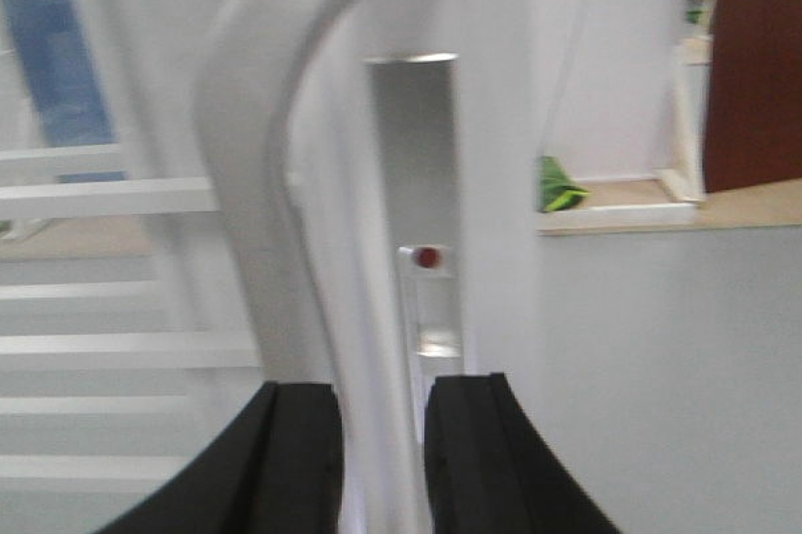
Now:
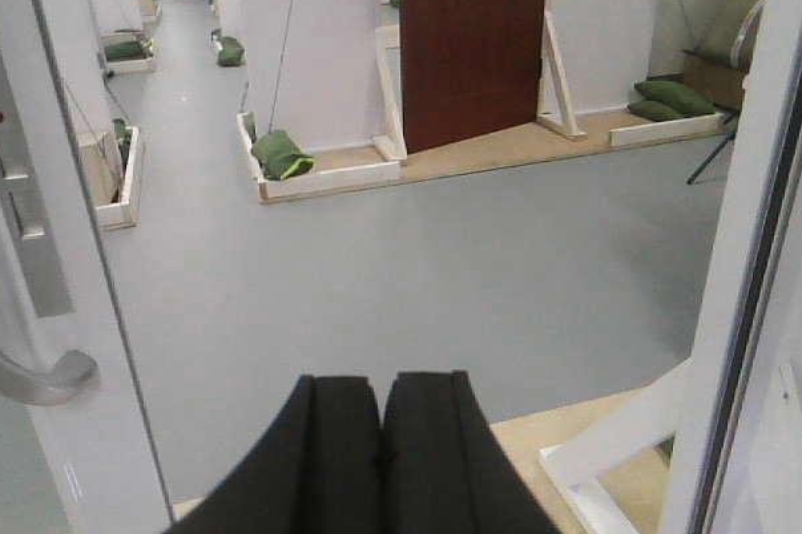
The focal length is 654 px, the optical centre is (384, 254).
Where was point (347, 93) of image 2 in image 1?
[633, 118]
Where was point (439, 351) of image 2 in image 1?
[742, 469]
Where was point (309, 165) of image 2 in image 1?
[579, 198]
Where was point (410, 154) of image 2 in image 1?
[707, 195]
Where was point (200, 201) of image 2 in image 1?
hidden
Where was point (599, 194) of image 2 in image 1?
out of view
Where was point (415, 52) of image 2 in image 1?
[729, 74]
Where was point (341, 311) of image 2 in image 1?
[608, 386]
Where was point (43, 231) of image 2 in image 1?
hidden
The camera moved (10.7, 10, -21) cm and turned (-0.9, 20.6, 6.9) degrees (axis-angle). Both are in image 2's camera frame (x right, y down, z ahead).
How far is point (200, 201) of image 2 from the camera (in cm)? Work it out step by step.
Same point in image 1: hidden, so can't triangulate
Depth by eye ≈ 275.2 cm
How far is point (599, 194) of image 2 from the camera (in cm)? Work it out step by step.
Same point in image 1: out of view, so can't triangulate
Depth by eye ≈ 263.4 cm
